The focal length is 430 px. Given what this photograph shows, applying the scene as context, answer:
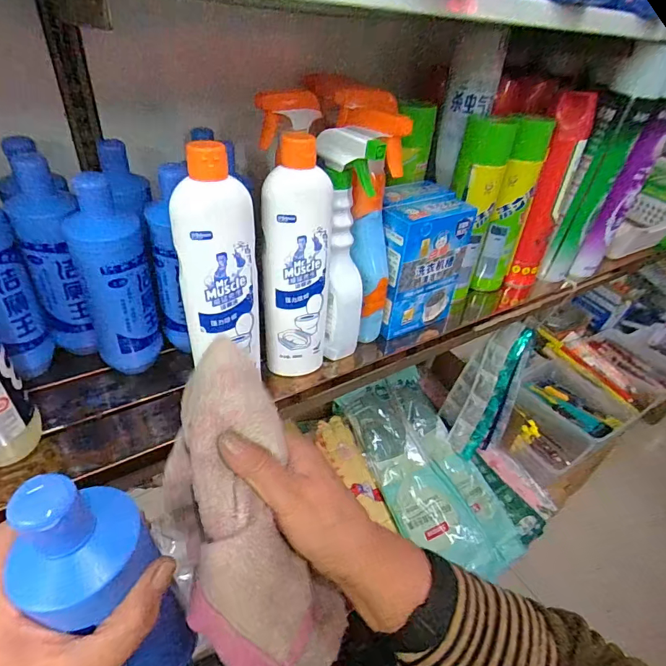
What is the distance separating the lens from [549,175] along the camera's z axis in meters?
0.617

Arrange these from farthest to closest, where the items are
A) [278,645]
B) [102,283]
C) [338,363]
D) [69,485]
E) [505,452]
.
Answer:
[505,452], [338,363], [102,283], [278,645], [69,485]

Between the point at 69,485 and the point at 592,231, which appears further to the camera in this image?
the point at 592,231

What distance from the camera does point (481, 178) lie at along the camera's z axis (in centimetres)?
54.5

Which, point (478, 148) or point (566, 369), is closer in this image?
point (478, 148)

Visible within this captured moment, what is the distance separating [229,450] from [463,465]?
0.772 m

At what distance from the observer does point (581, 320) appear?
132.4 centimetres

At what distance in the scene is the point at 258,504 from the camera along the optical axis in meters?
0.277

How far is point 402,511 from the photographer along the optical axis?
85.9cm

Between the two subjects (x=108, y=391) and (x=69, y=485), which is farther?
(x=108, y=391)

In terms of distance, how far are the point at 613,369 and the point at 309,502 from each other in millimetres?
1326

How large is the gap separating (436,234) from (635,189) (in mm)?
369

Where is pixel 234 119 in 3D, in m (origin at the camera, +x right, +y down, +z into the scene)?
(-0.132, -0.287, 0.576)

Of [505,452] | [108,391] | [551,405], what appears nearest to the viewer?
[108,391]

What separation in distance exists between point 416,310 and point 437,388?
2.101 feet

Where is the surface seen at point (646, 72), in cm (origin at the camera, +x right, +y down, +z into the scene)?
(38.9, -32.3, 53.3)

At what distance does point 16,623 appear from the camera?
20.3 cm

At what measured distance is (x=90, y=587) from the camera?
215mm

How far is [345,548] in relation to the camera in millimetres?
280

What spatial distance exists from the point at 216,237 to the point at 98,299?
14.4 centimetres

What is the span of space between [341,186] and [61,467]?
0.373 meters

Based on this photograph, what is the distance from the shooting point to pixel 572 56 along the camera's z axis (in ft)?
1.880

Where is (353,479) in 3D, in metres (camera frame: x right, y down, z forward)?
(0.043, 0.303, 0.888)
